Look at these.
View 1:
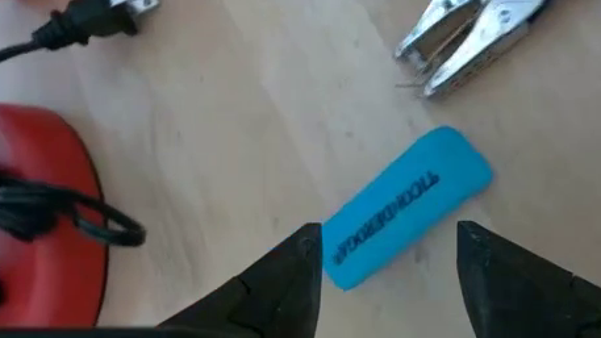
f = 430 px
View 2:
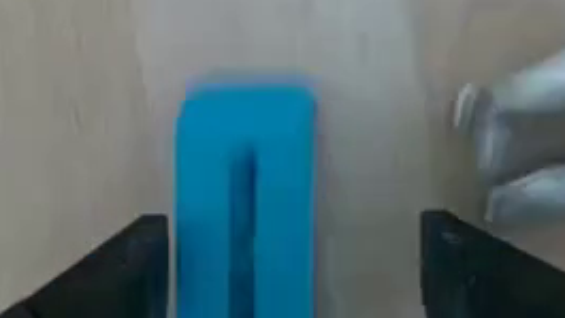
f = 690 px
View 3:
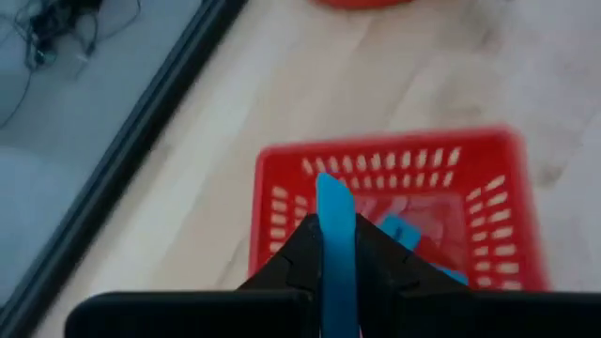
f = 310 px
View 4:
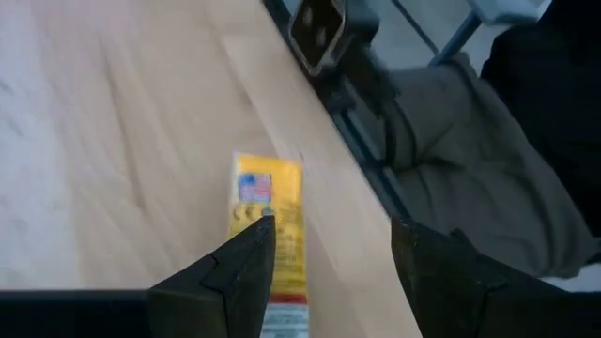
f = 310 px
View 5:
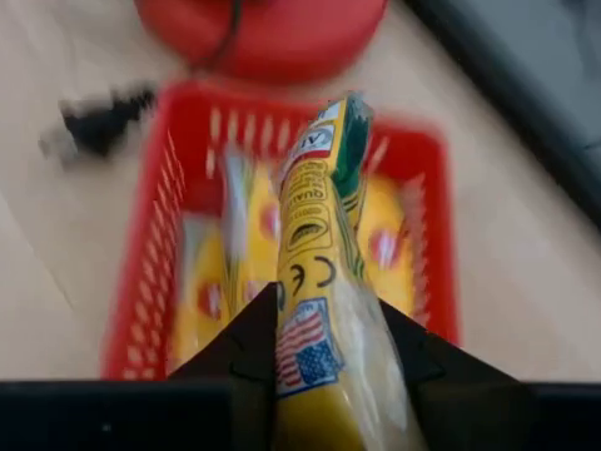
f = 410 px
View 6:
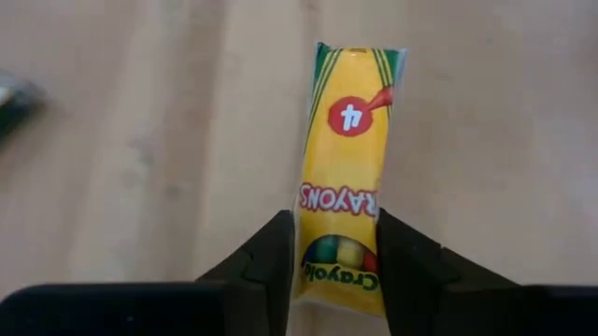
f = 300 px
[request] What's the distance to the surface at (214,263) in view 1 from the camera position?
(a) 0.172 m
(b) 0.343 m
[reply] (a)
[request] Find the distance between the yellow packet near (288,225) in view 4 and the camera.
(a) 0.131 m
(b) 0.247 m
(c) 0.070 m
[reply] (a)
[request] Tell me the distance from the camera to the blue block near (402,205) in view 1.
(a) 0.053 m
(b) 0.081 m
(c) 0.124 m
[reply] (c)
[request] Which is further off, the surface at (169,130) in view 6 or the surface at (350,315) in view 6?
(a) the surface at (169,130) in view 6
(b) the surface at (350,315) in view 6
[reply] (a)
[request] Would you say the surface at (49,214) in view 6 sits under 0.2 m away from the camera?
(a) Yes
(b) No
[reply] (a)
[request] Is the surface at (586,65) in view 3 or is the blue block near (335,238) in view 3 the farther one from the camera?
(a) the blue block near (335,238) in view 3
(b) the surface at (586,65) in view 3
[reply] (b)
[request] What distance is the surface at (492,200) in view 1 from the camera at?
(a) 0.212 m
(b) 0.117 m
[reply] (b)
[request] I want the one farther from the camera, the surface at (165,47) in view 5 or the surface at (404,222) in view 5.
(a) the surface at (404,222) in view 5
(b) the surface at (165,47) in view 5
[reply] (b)
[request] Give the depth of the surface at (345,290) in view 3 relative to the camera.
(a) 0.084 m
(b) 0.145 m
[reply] (a)
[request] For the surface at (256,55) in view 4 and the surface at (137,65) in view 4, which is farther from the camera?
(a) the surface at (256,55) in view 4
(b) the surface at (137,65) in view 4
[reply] (a)
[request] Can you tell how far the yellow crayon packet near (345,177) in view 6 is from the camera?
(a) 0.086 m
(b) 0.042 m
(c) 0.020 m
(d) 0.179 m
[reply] (a)
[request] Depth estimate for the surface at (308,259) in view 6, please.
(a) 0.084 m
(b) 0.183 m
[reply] (a)
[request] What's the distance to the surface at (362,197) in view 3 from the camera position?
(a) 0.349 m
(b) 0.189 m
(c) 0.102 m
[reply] (b)
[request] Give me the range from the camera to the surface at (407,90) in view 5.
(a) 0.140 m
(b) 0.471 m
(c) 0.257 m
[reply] (c)
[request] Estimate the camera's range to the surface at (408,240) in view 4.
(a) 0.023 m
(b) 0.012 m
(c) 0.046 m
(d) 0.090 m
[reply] (d)
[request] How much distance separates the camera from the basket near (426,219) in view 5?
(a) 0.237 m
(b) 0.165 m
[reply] (b)
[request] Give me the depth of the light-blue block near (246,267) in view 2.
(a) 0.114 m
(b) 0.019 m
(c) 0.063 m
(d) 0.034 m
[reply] (a)
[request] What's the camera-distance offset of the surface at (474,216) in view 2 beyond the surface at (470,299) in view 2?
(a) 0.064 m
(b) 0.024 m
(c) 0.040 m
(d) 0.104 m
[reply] (b)
